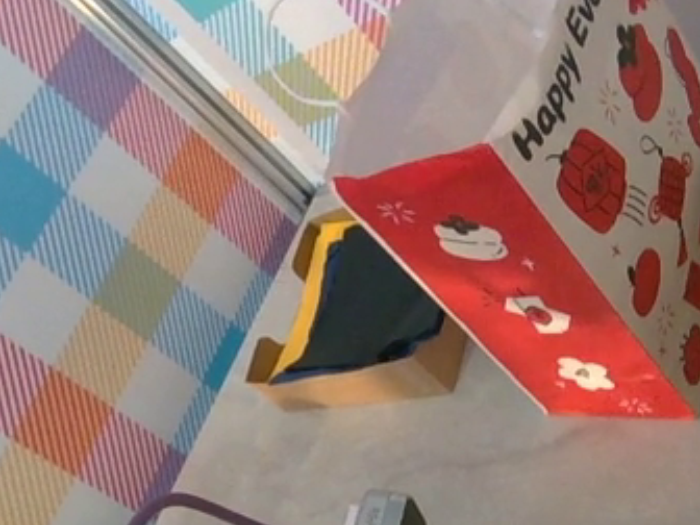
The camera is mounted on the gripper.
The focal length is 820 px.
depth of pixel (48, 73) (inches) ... 35.1
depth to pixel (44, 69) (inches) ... 35.0
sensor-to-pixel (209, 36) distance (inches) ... 36.9
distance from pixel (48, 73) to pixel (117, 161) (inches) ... 4.8
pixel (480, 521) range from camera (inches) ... 23.0
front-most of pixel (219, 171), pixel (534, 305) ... pixel (534, 305)
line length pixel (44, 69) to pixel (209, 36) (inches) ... 7.4
